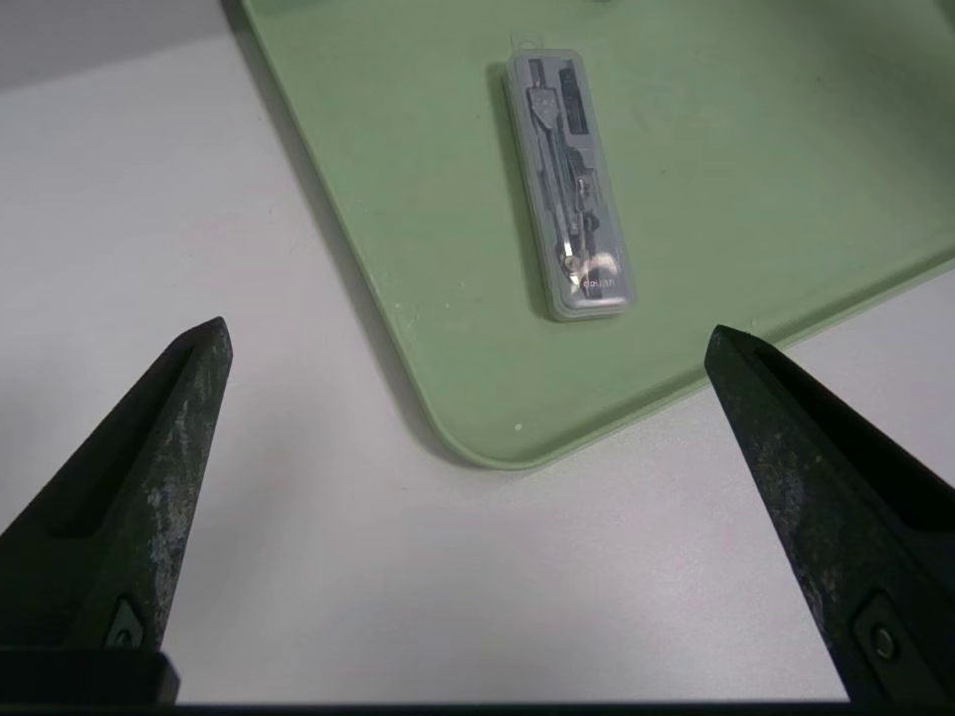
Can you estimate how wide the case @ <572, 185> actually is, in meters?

approximately 0.037m

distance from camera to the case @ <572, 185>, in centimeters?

approximately 27.3cm

